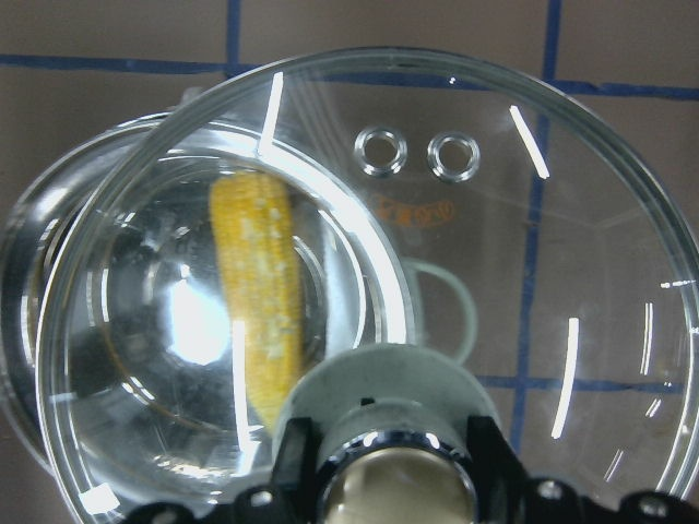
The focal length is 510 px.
Seen from the camera, the surface at 487,335 lies at a depth of 16.4 in.
Measured from the camera, the farther of the surface at 176,166 and the surface at 163,86 is the surface at 163,86.
Relative to the camera, the surface at 59,417 sits at a depth of 7.5 in.
The real-world distance between the surface at 487,335 and the surface at 509,226 is approximately 3.6 in.
In camera coordinates, the surface at 387,194 has a depth of 15.7 in.
The distance from the camera to the surface at 509,226 is 15.9 in.
